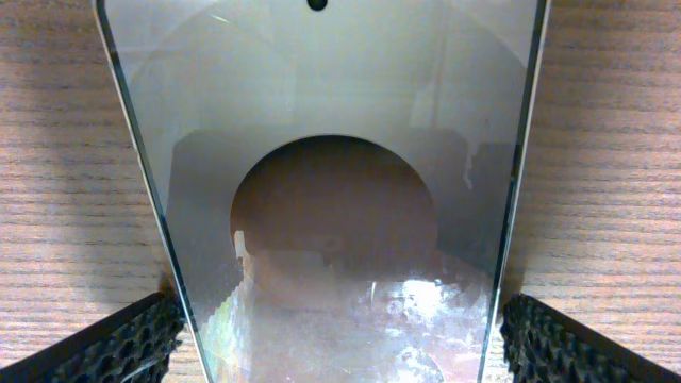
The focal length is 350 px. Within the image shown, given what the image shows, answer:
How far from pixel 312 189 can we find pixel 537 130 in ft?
0.174

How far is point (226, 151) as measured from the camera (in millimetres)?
77

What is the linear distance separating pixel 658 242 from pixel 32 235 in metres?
0.162

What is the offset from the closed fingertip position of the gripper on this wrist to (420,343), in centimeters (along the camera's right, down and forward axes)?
(2.4, 1.1, 0.6)

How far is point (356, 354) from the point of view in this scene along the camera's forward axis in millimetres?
102

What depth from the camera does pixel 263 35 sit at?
6.8 cm

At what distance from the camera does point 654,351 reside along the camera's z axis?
0.107 m

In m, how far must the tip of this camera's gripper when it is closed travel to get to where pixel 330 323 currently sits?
0.005

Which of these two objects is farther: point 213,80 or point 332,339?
point 332,339

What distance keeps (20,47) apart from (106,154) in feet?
0.082

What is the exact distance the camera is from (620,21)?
0.069 m

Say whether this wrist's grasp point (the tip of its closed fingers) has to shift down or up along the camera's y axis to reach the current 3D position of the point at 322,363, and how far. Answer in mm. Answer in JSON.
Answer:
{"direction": "down", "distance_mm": 18}

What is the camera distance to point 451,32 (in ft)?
0.221

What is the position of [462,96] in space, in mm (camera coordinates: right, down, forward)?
(25, -20, 73)

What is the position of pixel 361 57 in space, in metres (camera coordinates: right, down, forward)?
(0.004, -0.027, 0.069)

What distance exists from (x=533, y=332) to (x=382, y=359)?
1.68 inches

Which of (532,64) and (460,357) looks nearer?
(532,64)

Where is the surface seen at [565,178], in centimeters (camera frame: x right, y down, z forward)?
(5.3, -0.3, 8.2)

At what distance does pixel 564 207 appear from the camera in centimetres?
8.6

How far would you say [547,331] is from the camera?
80 mm

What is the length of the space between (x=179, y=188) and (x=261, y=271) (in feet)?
0.096

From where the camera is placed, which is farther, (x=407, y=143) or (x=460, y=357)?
(x=460, y=357)

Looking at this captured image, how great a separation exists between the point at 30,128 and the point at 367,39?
7.6cm

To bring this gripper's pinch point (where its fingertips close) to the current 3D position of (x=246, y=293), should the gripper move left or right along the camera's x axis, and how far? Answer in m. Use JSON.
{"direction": "left", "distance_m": 0.025}

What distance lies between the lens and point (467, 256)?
0.293 ft
